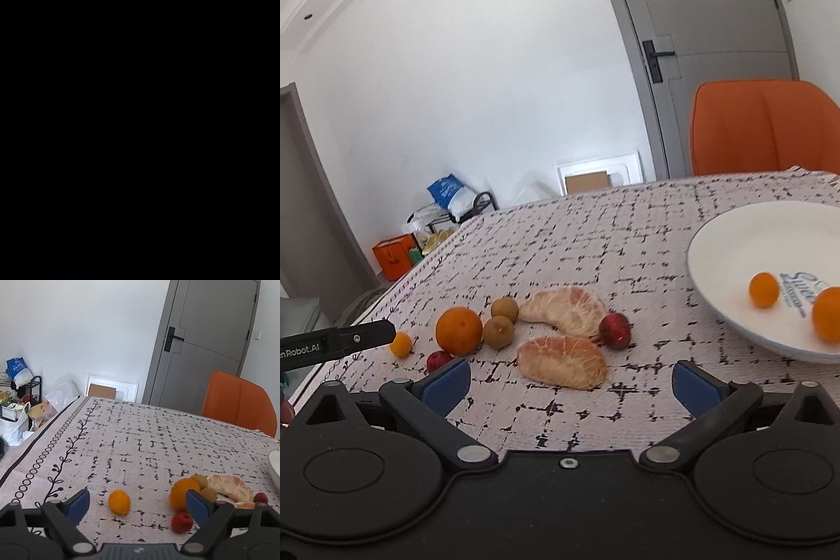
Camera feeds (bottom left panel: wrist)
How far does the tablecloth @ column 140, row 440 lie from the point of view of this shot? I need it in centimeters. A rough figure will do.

Approx. 33 centimetres

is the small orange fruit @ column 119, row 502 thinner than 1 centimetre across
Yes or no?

No

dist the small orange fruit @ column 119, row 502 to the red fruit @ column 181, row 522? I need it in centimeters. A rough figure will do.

Approx. 7 centimetres

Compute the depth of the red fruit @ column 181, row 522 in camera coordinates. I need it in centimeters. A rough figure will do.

Approx. 18 centimetres

